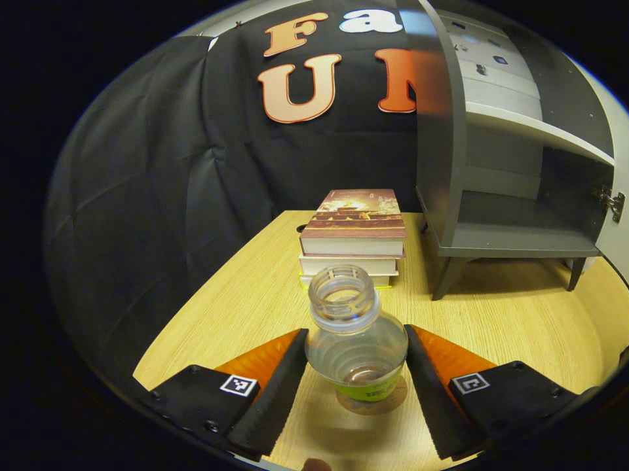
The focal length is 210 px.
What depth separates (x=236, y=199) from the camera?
2.858 feet

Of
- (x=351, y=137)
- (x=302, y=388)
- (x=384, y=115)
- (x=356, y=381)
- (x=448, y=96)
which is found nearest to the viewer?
(x=356, y=381)

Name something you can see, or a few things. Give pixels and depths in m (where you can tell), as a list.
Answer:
- grey cabinet (512, 170): 0.299 m
- round coaster (375, 408)
- uncapped clear plastic bottle (357, 340)
- wooden table (512, 320): 0.200 m

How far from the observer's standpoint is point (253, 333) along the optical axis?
0.317m

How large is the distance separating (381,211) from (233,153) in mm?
723

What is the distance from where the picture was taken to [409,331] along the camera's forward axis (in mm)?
115

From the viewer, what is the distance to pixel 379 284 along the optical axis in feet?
1.158

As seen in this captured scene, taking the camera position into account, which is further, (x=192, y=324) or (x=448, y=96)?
(x=192, y=324)

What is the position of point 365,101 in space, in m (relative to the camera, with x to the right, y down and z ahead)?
(0.131, -0.470, 0.507)

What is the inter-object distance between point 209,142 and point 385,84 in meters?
0.697

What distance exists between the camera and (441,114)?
0.596 feet

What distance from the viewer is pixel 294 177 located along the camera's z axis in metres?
0.775

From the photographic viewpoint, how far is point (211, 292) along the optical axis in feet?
1.402

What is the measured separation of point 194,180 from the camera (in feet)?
2.294

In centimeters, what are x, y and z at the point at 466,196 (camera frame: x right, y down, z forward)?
(31.5, -9.7, 34.8)

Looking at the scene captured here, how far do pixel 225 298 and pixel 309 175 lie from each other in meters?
0.551

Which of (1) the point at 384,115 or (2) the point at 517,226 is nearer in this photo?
(2) the point at 517,226

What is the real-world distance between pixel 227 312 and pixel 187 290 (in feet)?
1.555
